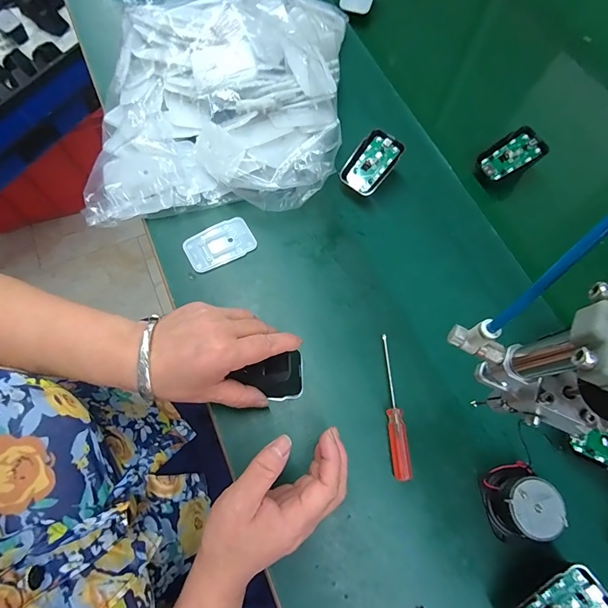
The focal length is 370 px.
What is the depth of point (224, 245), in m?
0.389
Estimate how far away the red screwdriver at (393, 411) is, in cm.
33.8
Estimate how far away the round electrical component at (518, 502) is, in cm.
30.4
